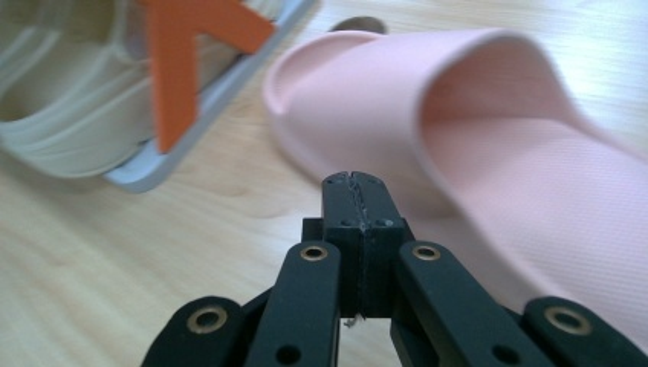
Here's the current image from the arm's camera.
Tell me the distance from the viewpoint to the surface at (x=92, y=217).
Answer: About 22.8 cm
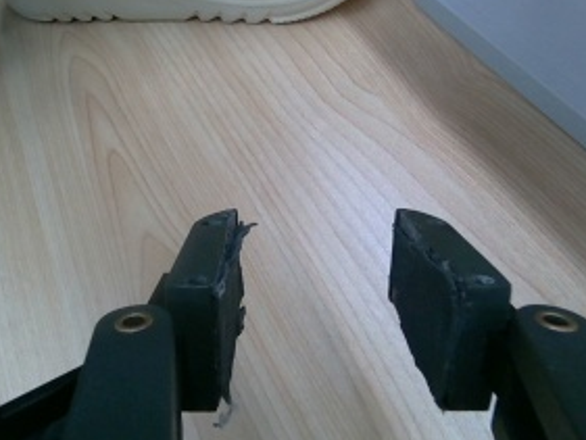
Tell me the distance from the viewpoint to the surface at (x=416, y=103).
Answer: About 22.0 cm
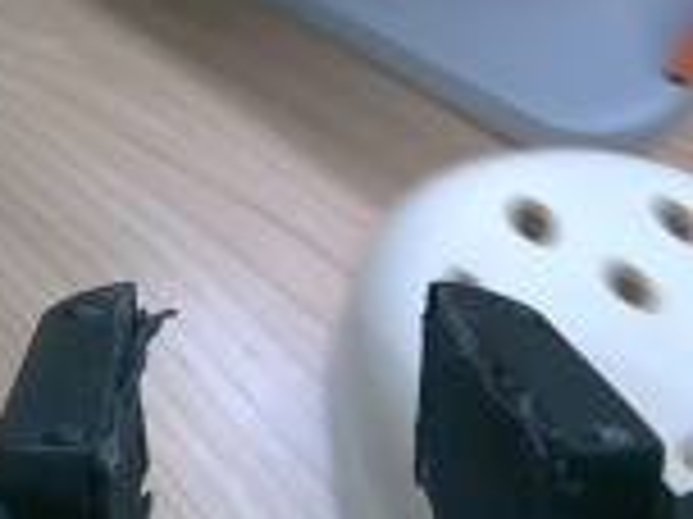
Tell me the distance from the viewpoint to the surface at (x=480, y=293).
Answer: About 10.5 cm
